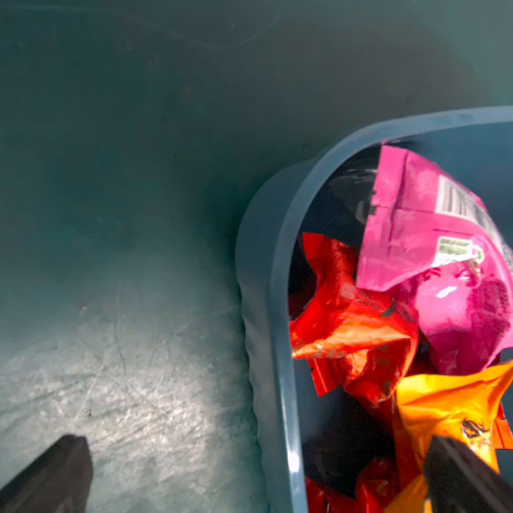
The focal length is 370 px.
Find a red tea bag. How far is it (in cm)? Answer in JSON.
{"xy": [354, 332], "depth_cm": 14.2}
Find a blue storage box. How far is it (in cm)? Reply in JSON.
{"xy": [502, 150], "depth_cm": 16.8}
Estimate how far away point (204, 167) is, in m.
0.160
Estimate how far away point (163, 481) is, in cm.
17.1
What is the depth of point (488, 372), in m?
0.157
